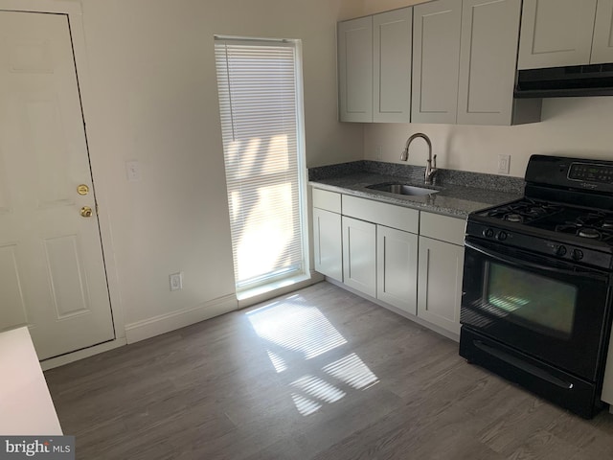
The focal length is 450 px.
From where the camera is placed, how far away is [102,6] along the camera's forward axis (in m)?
2.68

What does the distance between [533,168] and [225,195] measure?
2.12 meters

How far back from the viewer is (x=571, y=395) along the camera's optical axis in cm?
226

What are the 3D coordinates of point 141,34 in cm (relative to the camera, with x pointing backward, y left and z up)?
(-282, 104, 123)

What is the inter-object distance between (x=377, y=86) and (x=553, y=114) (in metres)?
1.25

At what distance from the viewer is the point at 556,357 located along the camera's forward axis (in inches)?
90.2

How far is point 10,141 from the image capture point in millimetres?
2553

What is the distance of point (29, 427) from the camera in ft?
3.95

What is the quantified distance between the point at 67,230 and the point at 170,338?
101 cm

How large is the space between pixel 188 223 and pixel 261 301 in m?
0.94

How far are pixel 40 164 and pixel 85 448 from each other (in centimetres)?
160

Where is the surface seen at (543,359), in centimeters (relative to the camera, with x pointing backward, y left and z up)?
(-235, -124, -68)

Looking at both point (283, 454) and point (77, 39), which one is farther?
point (77, 39)

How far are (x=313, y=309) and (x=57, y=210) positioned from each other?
193 cm

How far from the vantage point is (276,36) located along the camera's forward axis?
3.38 meters

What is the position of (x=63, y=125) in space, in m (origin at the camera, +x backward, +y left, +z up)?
(-2.68, 1.45, 0.63)

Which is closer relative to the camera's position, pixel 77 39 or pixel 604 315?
pixel 604 315

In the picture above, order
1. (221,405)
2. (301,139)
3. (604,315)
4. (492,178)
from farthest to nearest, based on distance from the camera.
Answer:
1. (301,139)
2. (492,178)
3. (221,405)
4. (604,315)

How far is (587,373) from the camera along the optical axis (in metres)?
2.19

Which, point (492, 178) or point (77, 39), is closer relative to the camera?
point (77, 39)

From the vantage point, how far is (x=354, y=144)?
13.4 feet

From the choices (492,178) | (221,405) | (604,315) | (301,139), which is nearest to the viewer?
(604,315)

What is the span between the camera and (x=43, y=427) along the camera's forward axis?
1205 millimetres
